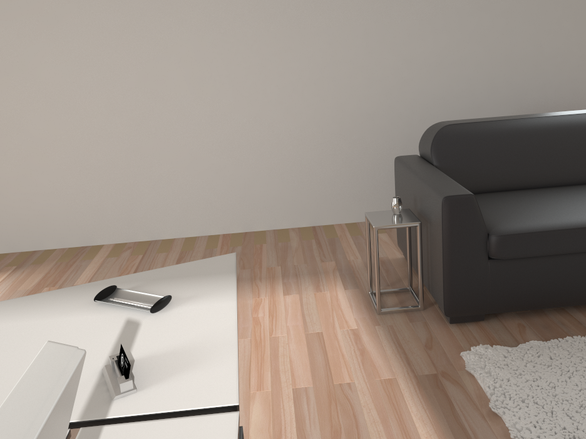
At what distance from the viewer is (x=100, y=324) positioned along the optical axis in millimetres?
1489

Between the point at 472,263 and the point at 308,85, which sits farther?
the point at 308,85

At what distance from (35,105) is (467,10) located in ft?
10.3

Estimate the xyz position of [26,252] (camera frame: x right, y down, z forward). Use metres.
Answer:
(-1.94, 0.24, 4.10)

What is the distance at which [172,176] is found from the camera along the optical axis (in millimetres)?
4018

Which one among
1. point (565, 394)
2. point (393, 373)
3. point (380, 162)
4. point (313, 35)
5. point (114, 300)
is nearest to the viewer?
point (114, 300)

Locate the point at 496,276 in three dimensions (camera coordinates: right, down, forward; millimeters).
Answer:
(943, 259, 2610)

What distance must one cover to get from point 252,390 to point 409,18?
2725mm

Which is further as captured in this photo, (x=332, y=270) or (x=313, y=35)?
(x=313, y=35)

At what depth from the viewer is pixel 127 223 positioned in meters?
4.11

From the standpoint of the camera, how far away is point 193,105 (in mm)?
3864

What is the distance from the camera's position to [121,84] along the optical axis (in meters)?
3.79

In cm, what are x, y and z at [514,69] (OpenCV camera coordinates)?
(163, -109, 392)

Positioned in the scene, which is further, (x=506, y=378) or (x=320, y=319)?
(x=320, y=319)

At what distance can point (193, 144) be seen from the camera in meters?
3.95

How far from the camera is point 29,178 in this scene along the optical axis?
3.96 m

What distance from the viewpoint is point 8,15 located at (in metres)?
3.60

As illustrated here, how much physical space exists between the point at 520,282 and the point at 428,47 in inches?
76.5

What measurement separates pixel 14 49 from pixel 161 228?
63.6 inches

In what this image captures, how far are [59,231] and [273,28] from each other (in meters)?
2.16

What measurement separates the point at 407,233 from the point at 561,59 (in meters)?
2.08

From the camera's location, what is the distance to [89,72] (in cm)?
375

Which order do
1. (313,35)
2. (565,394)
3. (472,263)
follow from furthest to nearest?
(313,35)
(472,263)
(565,394)
